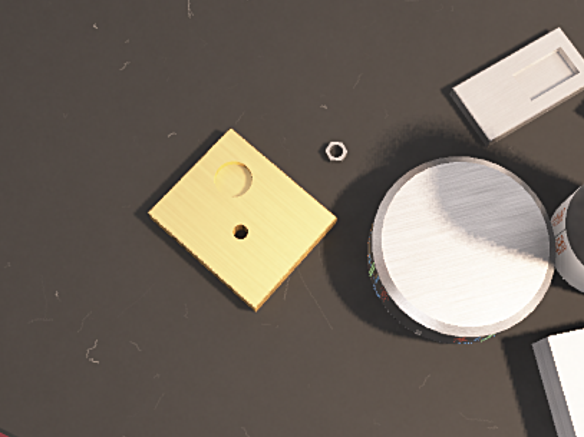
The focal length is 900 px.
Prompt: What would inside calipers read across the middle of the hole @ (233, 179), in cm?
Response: 2cm.

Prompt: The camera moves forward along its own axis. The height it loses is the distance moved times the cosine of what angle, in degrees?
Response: 15 deg.

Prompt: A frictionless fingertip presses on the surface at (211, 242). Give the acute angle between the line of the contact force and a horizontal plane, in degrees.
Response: 90 deg.

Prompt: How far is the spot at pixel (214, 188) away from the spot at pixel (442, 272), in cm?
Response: 12cm.

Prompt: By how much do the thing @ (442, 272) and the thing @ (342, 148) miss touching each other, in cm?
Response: 3cm.

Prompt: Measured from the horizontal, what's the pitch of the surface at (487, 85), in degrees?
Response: 0 deg.

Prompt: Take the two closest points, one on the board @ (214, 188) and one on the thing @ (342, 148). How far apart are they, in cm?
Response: 2cm.

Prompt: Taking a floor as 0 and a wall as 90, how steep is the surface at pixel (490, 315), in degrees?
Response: 1 deg.

